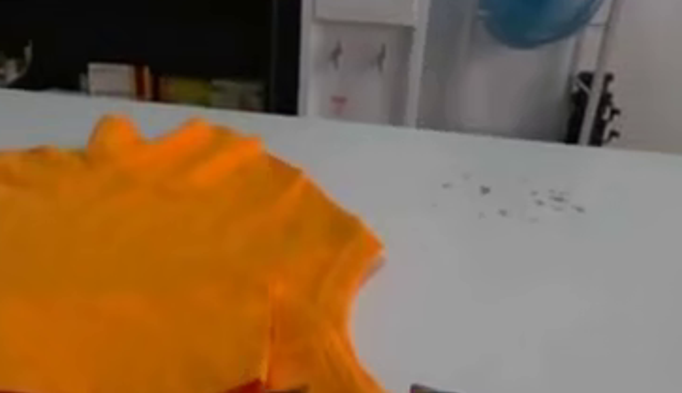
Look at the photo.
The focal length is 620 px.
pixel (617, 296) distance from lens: 34.1 cm
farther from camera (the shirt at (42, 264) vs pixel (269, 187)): pixel (269, 187)
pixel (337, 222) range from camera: 38.0 cm
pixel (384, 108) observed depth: 158.1 cm
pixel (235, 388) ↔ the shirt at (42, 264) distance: 14.4 cm
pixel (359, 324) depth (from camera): 29.8 cm
